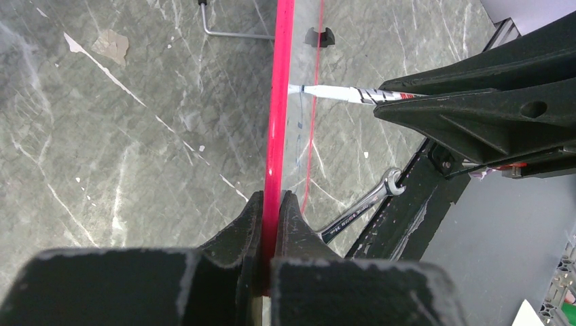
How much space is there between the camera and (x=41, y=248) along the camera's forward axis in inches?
11.03

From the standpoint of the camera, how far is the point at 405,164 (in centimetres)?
48.3

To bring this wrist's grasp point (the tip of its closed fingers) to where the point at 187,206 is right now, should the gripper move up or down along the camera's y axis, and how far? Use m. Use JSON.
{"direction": "down", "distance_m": 0.031}

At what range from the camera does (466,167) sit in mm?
533

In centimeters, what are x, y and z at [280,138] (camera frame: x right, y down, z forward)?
(-0.2, -0.9, 10.5)

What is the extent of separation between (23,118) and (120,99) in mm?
85

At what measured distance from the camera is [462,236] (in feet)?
1.764

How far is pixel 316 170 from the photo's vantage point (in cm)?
41.0

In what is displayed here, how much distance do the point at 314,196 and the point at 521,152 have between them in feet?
0.880

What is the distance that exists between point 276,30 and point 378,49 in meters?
0.411

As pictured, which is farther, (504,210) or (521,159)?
(504,210)

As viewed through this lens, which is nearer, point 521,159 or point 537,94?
point 537,94

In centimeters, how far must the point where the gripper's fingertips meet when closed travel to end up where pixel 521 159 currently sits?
14.4

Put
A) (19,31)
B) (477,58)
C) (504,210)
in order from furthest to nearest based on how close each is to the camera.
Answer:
(504,210)
(19,31)
(477,58)

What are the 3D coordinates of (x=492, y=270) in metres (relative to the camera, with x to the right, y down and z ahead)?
(0.410, 0.211, 0.577)

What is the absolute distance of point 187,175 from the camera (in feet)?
1.105

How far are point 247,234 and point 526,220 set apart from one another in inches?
30.05

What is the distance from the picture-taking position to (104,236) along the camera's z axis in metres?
0.302

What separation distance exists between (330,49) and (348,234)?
271 mm

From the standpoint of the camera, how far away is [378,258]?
17.82 inches

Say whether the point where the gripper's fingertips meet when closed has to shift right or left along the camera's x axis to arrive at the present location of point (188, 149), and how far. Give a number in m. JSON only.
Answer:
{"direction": "left", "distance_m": 0.108}

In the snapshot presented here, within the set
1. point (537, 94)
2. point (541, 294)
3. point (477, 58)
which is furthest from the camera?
point (541, 294)

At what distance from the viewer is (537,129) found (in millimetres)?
154

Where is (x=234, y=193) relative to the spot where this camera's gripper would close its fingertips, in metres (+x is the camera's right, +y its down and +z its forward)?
(-0.058, 0.017, 0.212)

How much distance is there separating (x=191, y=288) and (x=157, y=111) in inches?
12.84

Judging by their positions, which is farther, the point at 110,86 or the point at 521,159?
the point at 110,86

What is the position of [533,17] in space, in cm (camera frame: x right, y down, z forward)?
(50.9, -30.3, 59.9)
